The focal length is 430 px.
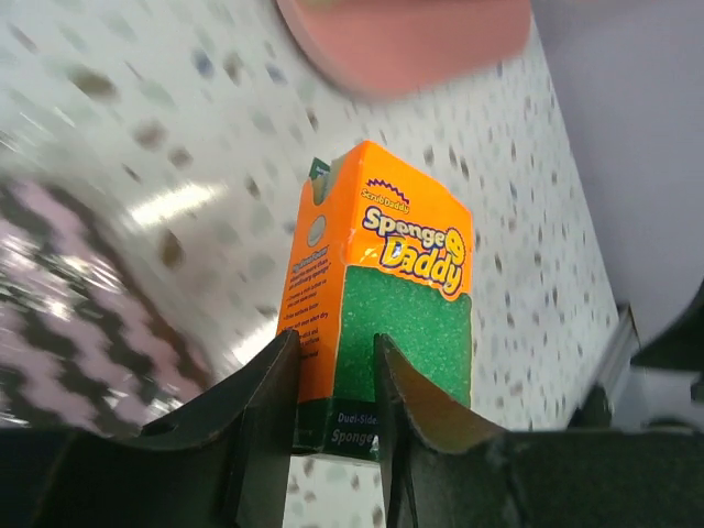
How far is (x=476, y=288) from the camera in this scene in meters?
0.476

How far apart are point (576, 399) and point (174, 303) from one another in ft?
1.932

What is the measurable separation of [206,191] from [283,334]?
0.180m

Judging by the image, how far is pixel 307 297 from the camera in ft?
0.517

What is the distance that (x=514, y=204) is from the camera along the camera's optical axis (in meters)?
0.542

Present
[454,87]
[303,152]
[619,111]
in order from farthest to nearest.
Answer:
[619,111] > [454,87] > [303,152]

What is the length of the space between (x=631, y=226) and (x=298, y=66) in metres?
0.625

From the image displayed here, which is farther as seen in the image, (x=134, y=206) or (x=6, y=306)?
(x=134, y=206)

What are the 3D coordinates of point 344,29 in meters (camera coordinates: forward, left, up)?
(0.332, 0.011, 0.186)

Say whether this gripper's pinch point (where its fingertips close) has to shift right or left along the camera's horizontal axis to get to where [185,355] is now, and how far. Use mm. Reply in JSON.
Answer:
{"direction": "left", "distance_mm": 78}

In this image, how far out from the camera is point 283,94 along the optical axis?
327 millimetres

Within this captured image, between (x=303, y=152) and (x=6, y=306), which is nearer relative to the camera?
(x=6, y=306)

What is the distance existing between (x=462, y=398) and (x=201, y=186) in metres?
0.212

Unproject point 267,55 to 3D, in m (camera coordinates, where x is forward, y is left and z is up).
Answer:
(0.320, 0.069, 0.159)

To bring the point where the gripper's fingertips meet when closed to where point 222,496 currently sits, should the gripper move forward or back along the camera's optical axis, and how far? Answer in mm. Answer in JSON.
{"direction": "back", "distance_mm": 94}

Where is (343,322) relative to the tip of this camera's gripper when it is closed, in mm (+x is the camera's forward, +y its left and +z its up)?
(-8, -3, 6)

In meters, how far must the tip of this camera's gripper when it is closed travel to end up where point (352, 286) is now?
0.019

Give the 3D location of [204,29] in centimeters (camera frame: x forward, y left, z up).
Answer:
(28.9, 10.5, 16.2)

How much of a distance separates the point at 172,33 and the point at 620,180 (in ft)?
2.221

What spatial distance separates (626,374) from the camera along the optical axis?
745 mm

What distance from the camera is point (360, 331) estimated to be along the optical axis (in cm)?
14.3

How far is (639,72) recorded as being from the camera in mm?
599

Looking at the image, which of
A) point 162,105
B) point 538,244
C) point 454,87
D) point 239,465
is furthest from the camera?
point 538,244

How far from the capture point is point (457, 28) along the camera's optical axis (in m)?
0.435

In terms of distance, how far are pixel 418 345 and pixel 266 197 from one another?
19.5 centimetres

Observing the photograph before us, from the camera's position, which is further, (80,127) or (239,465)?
(80,127)

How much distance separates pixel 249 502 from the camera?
2.70 inches
